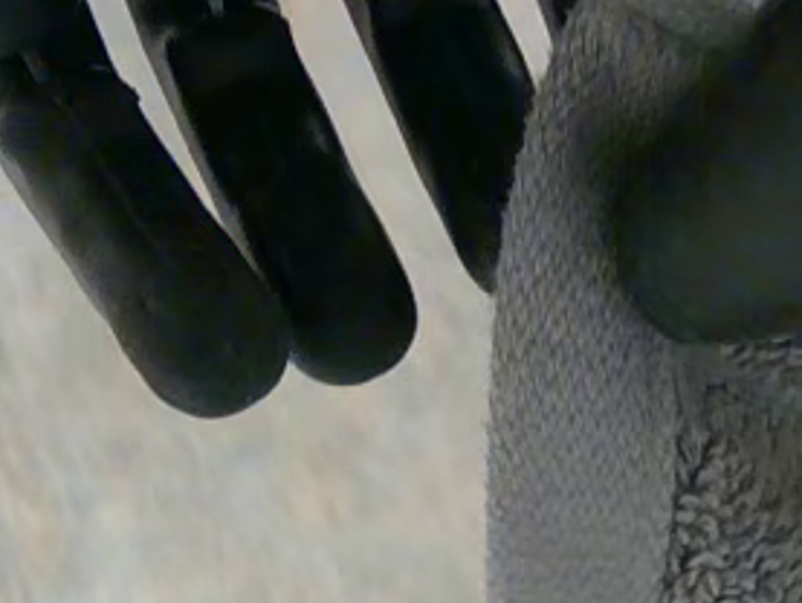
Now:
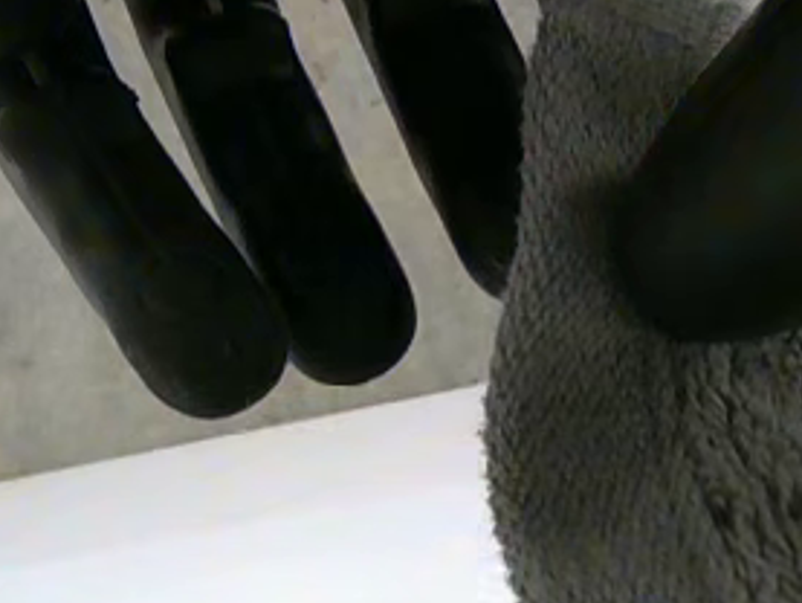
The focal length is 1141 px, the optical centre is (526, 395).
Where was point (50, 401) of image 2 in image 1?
out of view
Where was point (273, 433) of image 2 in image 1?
out of view
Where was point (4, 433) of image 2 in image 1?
out of view
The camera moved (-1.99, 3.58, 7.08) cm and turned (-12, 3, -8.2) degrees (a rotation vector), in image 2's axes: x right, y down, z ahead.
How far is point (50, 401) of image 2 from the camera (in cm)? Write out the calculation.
Same point in image 1: out of view, so can't triangulate
Estimated depth ≈ 56.2 cm
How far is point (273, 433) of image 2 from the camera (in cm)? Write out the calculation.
Same point in image 1: out of view, so can't triangulate
Estimated depth ≈ 55.6 cm
